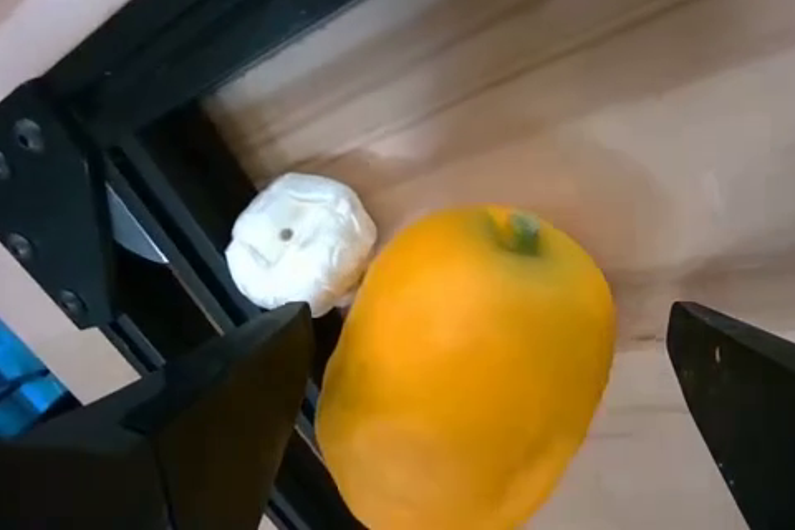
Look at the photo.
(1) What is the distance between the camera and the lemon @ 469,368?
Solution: 8.4 cm
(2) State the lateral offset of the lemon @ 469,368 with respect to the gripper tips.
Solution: 0.7 cm to the left
